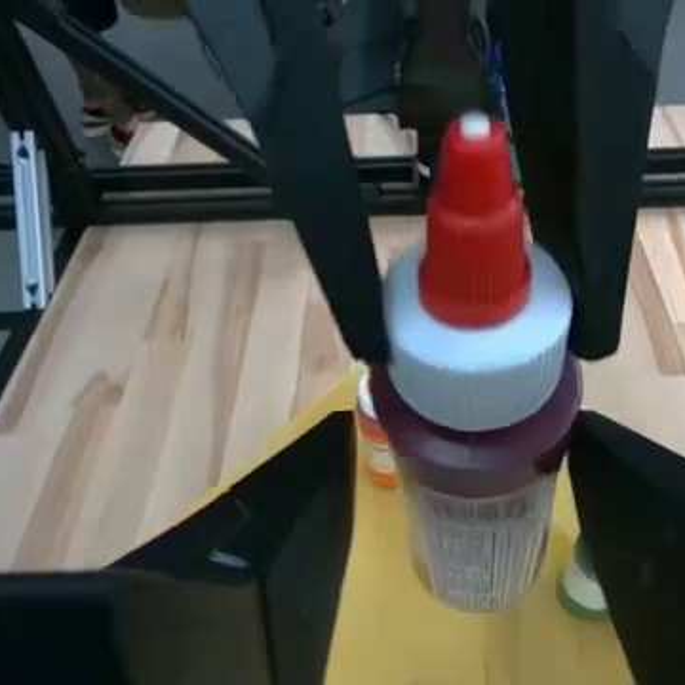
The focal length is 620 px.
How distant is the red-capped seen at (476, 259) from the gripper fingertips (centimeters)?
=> The red-capped seen at (476, 259) lies roughly 4.6 cm from the fingertips.
